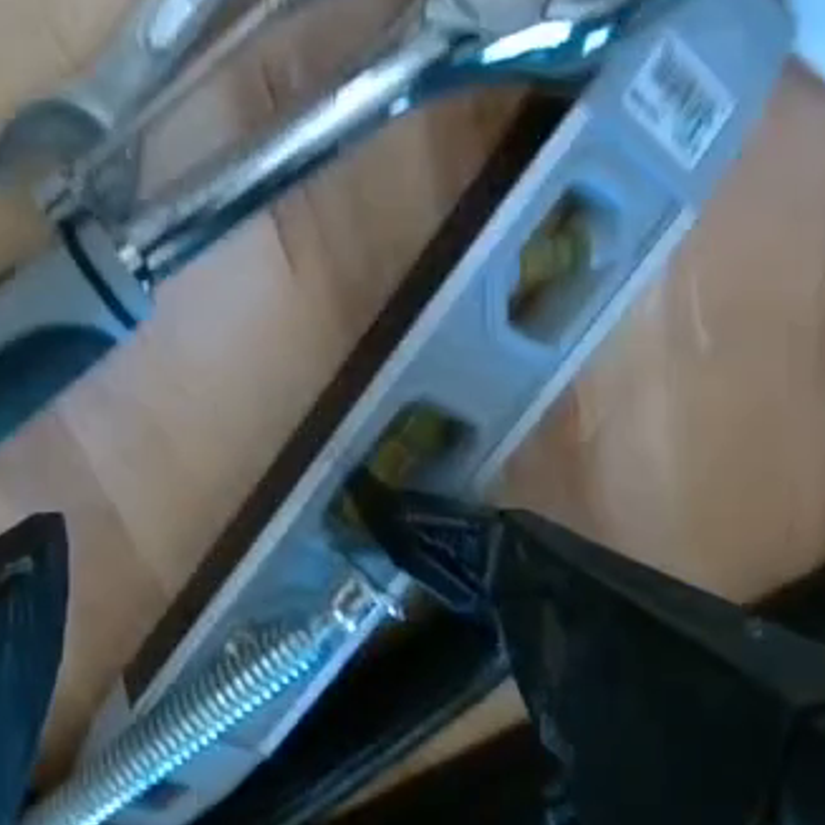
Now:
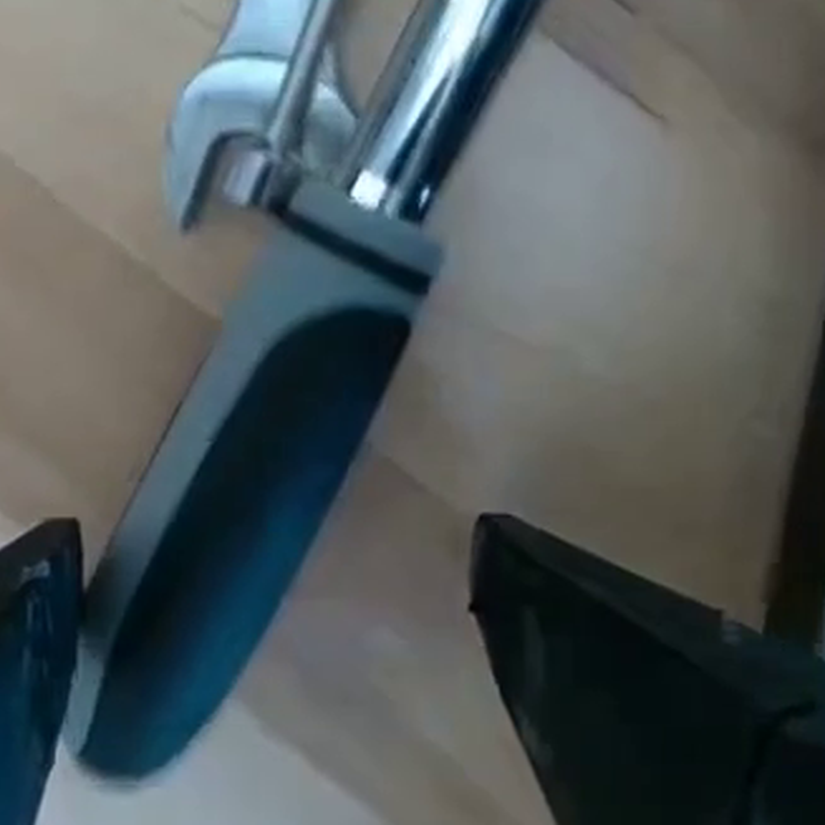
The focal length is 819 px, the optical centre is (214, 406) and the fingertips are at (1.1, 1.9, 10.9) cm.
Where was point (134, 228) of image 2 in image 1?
out of view
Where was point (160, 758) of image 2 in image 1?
out of view
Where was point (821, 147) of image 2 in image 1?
[349, 326]
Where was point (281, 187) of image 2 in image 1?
[71, 214]
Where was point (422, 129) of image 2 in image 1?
[176, 232]
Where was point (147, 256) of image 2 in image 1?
out of view
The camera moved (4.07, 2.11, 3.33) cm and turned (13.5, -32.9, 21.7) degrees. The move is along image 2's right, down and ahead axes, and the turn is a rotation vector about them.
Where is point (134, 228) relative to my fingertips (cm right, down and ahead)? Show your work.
Same point in image 1: out of view, so can't triangulate
Depth ~ 11.0 cm
Right of the camera = (x - centre x) * depth / focal length = (134 - 214) * 11.0 / 819 = -1.1 cm
Down from the camera = (y - centre y) * depth / focal length = (228 - 406) * 11.0 / 819 = -2.4 cm
From the fingertips = (right, down, depth) - fingertips = (-1.1, -2.4, 11.0) - (1.1, 1.9, 10.9) = (-2.2, -4.3, 0.1) cm
Is that point where the fingertips would close? no
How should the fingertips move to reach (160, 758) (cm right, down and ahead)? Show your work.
Same point in image 1: out of view, so can't triangulate
Depth ~ 10.3 cm
Right of the camera = (x - centre x) * depth / focal length = (160 - 214) * 10.3 / 819 = -0.7 cm
Down from the camera = (y - centre y) * depth / focal length = (758 - 406) * 10.3 / 819 = 4.4 cm
From the fingertips = (right, down, depth) - fingertips = (-0.7, 4.4, 10.3) - (1.1, 1.9, 10.9) = (-1.8, 2.5, -0.6) cm
Is that point where the fingertips would close? no
